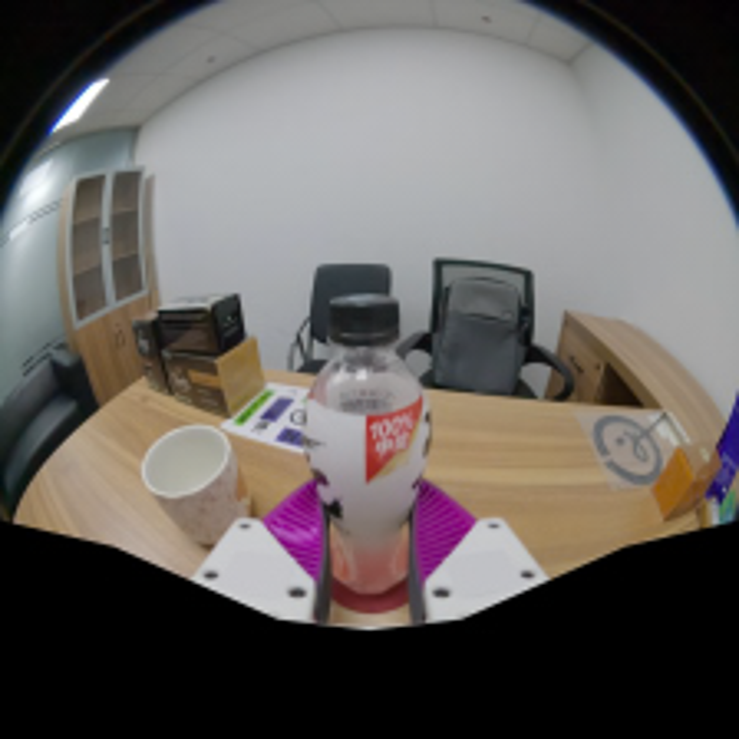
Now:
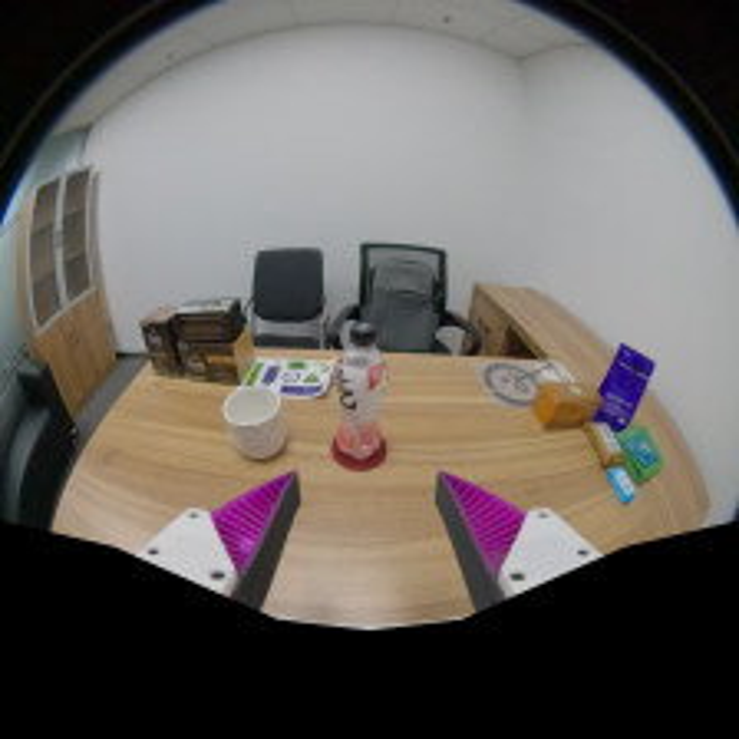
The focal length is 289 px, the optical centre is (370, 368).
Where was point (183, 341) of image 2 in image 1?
[167, 348]
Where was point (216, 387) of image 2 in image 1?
[202, 415]
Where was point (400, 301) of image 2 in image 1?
[480, 329]
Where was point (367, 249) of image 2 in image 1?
[442, 265]
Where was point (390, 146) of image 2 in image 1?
[462, 153]
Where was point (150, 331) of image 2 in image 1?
[138, 333]
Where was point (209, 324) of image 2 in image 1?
[191, 328]
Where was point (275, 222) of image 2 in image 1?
[339, 236]
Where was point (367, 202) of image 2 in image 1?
[442, 216]
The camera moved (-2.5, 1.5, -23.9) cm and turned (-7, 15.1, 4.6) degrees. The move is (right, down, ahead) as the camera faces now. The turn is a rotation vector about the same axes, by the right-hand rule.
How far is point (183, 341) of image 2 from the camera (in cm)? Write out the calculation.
Same point in image 1: (167, 348)
Lens distortion: too large to triangulate
Depth by eye ~ 51.3 cm
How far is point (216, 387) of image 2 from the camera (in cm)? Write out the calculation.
Same point in image 1: (202, 415)
Lens distortion: too large to triangulate
Depth by eye ~ 55.8 cm
